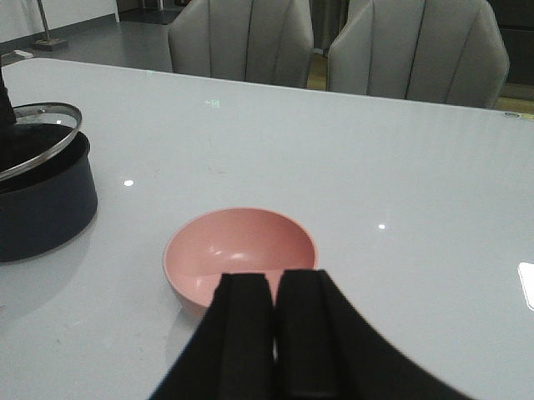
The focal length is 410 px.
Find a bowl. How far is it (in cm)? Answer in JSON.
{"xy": [229, 241], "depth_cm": 40.8}
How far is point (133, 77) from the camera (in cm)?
93.8
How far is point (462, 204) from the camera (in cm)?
52.5
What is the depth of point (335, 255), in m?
0.44
